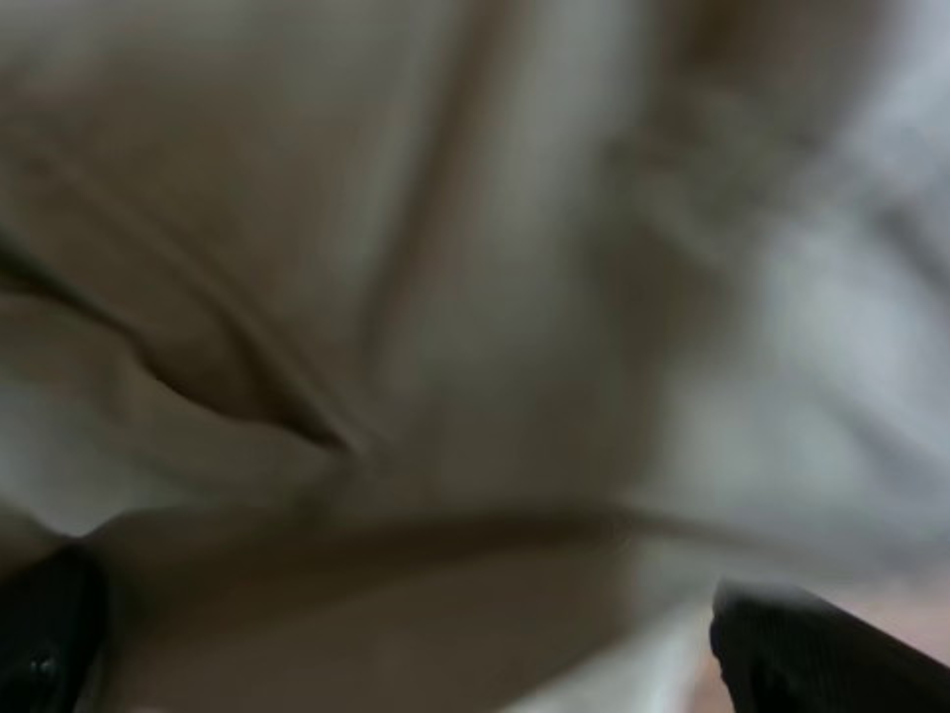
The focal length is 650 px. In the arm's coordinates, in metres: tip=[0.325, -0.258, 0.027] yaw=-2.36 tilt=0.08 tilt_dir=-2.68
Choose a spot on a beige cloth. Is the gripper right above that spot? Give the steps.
Beige cloth: pixel (509, 296)
Spot straight below the gripper: (404, 551)
Gap right in the picture ≈ 0.017 m
Gap up in the picture ≈ 0.038 m
Picture right, in the arm's axes = (cos(yaw), sin(yaw)) = (cos(-2.36), sin(-2.36)) = (-0.710, -0.704)
Picture up, in the arm's axes = (-sin(yaw), cos(yaw)) = (0.704, -0.710)
Move = gap right × picture right + gap up × picture up = 0.017 × (-0.710, -0.704) + 0.038 × (0.704, -0.710) = (0.015, -0.039) m
Target = tip + move = (0.325, -0.258) + (0.015, -0.039) = (0.340, -0.297) m
Length of the move = √(0.015² + (-0.039)²) = 0.042 m
Lined up (within 0.02 m)? 0.042 ≥ 0.02, so no
